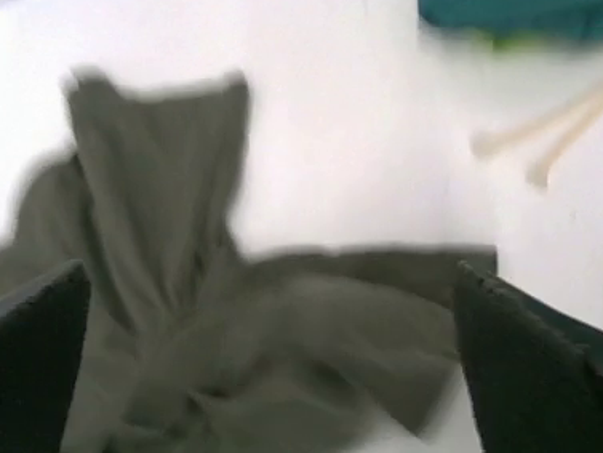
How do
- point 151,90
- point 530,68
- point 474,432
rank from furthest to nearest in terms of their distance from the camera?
point 151,90 → point 530,68 → point 474,432

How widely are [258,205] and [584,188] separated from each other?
0.24 metres

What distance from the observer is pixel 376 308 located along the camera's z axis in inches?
15.34

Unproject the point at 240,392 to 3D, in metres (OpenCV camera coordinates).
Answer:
(-0.041, 0.108, 0.403)

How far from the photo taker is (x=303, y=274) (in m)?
0.43

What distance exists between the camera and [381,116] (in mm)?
498

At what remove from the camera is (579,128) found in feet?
1.42

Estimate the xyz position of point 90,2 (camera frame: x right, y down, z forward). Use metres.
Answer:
(-0.252, -0.266, 0.725)

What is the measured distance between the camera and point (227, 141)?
1.727 ft

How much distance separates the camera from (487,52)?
19.23 inches

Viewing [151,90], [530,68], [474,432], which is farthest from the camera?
[151,90]

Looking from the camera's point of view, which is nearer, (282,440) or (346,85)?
(282,440)

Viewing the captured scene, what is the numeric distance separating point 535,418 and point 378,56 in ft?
1.50

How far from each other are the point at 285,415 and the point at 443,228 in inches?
6.54

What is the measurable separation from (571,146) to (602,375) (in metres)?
0.38

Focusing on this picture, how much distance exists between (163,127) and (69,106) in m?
0.11

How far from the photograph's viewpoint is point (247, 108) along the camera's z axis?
0.54 m

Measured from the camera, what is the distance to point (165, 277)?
477 millimetres

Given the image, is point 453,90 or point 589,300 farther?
point 453,90

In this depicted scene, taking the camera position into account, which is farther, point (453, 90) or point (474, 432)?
point (453, 90)

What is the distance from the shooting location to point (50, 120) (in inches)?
25.50

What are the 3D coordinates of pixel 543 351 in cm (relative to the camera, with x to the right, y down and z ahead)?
(3.9, 2.0, 10.3)

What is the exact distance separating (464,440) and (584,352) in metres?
0.30
